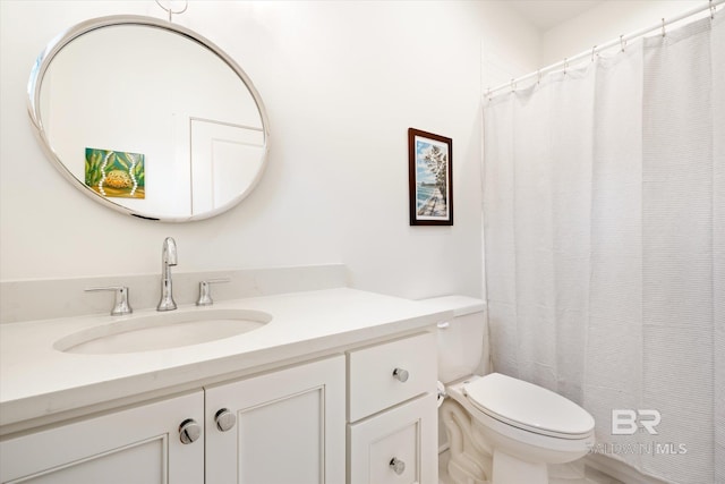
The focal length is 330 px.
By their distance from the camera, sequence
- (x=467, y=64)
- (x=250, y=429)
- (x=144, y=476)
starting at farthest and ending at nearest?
(x=467, y=64)
(x=250, y=429)
(x=144, y=476)

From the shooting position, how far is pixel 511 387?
149 cm

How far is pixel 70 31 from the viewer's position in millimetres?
878

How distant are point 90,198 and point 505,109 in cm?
196

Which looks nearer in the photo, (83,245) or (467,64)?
(83,245)

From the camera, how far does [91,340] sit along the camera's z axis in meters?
0.80

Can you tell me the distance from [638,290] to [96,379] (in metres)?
1.79

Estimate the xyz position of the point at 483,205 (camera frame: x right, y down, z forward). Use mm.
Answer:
(739, -222, 2014)

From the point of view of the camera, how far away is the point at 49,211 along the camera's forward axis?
867 mm

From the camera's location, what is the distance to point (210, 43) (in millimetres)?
1071

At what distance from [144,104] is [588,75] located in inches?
72.2

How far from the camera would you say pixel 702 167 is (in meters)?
1.24

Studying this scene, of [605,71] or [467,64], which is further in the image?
[467,64]

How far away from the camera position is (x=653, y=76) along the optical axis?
135 centimetres

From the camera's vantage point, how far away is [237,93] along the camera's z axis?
3.71 feet

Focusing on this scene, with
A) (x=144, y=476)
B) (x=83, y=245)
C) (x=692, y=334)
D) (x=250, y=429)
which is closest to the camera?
(x=144, y=476)

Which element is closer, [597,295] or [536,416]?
[536,416]

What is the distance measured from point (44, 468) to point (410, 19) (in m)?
1.98

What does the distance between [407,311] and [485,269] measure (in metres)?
1.26

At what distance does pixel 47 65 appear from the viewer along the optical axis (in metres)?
0.85

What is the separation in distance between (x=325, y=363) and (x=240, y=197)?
2.20ft

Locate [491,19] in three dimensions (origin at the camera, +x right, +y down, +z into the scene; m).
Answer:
(0.80, -1.38, 2.04)

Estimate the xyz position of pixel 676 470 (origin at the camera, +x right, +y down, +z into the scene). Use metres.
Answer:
(1.24, 0.90, 1.29)
